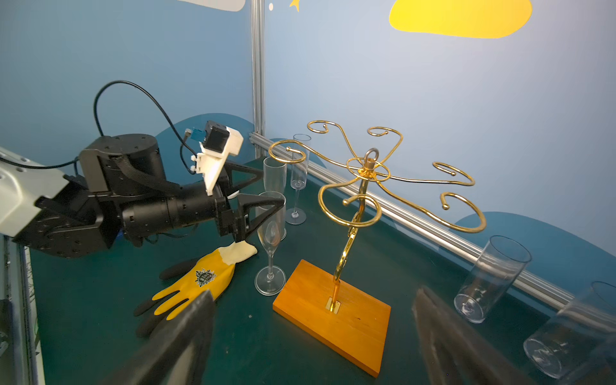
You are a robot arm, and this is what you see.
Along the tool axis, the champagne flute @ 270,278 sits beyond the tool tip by 0.284 m.
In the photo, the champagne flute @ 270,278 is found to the left of the gripper.
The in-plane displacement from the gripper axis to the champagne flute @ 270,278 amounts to 0.090 m left and 0.320 m down.
